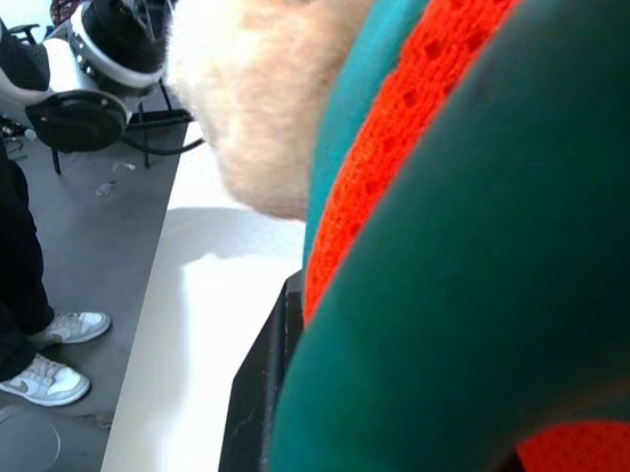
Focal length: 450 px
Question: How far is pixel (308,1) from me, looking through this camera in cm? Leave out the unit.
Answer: 6.8

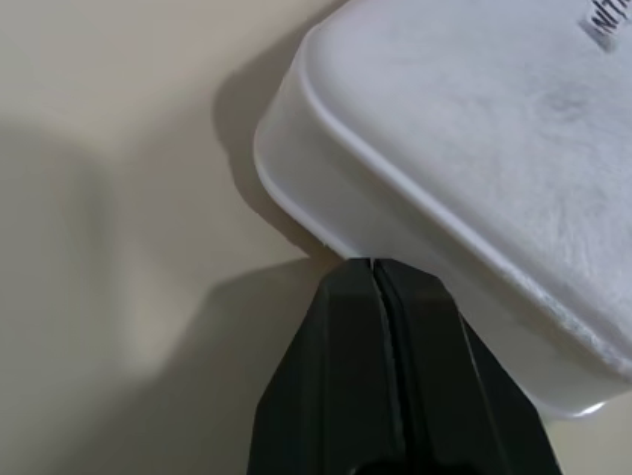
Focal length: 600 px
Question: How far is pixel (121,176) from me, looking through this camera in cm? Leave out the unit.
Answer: 10.1

